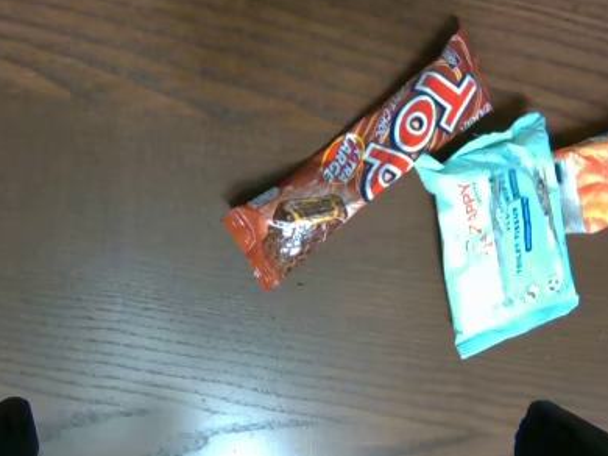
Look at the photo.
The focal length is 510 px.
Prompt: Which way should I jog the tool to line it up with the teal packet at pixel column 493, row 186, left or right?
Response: Right

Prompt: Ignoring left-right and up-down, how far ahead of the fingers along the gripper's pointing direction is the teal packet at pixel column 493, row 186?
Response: 195 millimetres

